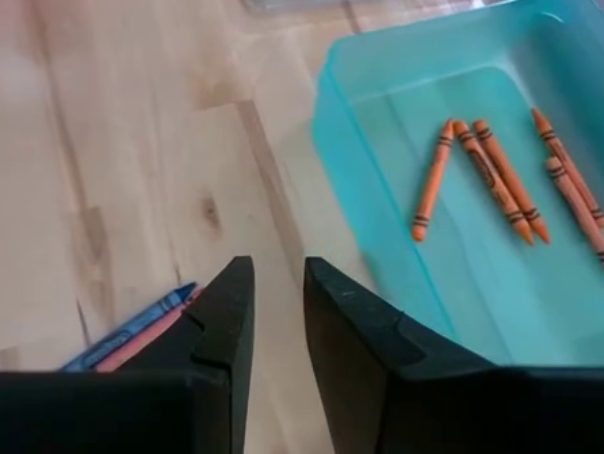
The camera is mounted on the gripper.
Q: From which side should air be blown at the orange crayon at pixel (481, 161) to move it away from the photo's middle, left or right?
A: Left.
Q: If the arm picks up objects in order from the left of the image to the right, which does it grab first, the orange crayon at pixel (481, 161) or the blue crayon at pixel (132, 327)?
A: The blue crayon.
Q: Sweeping your gaze down the frame from its upper edge, which would you notice first, the orange crayon at pixel (481, 161) or the blue crayon at pixel (132, 327)?
A: The orange crayon.
